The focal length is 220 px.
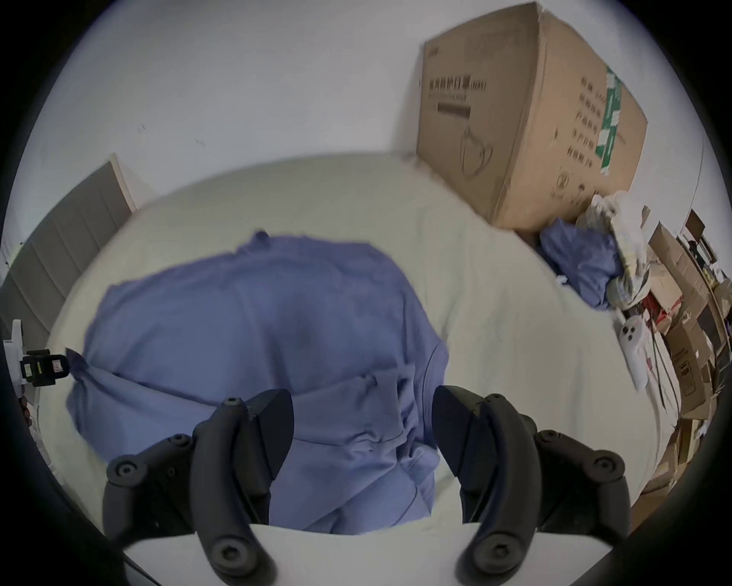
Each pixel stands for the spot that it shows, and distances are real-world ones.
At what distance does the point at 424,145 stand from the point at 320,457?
0.91 meters

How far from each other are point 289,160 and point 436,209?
0.64 m

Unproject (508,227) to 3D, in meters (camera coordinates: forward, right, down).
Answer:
(0.383, 0.301, -0.141)

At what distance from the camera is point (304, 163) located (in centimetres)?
65.6

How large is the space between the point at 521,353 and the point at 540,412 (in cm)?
7.3

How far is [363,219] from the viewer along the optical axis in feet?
1.23

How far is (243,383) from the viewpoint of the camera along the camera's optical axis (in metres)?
0.18

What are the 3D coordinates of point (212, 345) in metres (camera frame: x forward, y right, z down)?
(0.209, -0.179, 0.061)

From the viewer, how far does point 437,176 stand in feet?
1.89

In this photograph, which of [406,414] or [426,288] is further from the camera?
[426,288]

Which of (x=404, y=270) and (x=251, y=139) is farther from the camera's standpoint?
(x=251, y=139)

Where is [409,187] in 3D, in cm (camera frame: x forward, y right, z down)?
(48.8, 10.7, -26.3)

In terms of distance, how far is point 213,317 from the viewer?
0.23 metres

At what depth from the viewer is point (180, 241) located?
36.0cm

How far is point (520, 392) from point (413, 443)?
0.13 meters

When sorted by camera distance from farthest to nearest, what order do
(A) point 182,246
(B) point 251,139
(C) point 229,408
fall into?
1. (B) point 251,139
2. (A) point 182,246
3. (C) point 229,408

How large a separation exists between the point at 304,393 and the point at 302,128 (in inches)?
35.42

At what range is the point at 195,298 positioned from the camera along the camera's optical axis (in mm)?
255

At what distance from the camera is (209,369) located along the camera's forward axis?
19.0 centimetres

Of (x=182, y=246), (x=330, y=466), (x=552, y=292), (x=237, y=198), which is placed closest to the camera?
(x=330, y=466)

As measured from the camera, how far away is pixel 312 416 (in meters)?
0.17

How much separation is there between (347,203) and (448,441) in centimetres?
42.9

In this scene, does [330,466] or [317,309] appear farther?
[317,309]
